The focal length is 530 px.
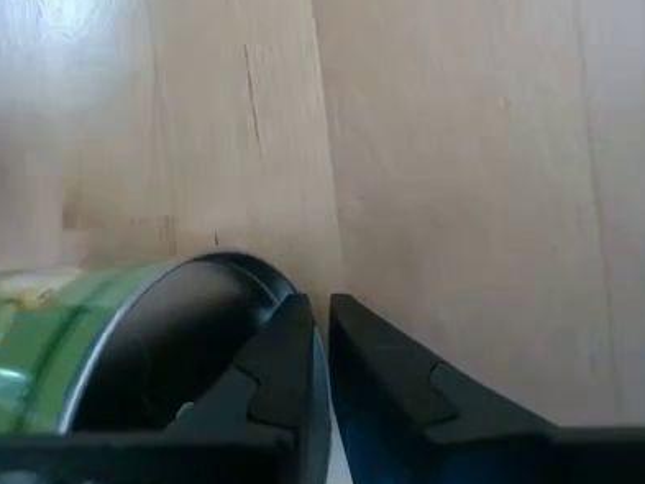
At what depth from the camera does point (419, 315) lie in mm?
111

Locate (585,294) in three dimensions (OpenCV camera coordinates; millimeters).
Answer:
(45, 9, 96)

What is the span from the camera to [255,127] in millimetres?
127

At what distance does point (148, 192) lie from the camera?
0.147m

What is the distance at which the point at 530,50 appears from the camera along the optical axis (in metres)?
0.096

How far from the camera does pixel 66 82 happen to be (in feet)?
0.533

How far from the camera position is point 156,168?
0.476 feet

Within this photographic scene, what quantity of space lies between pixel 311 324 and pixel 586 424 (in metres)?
0.052

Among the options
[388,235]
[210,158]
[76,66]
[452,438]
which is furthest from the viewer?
[76,66]

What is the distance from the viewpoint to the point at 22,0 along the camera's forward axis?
17.2 centimetres

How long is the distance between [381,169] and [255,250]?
0.038 meters

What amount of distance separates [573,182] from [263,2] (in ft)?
0.257

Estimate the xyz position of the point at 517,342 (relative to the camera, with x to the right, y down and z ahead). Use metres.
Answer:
(0.036, 0.018, 0.102)

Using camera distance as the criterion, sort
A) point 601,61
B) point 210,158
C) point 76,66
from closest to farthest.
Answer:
point 601,61 < point 210,158 < point 76,66

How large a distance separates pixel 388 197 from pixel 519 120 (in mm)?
28

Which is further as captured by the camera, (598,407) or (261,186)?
(261,186)

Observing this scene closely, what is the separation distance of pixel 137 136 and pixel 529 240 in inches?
4.20

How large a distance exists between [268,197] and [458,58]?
0.052 m

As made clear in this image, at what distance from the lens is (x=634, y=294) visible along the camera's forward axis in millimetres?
92

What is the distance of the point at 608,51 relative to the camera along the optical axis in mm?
91

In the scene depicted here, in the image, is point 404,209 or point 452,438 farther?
point 404,209

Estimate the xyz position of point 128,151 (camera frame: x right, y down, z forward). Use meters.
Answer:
(-0.057, -0.026, 0.150)

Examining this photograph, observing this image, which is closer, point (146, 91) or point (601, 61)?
point (601, 61)
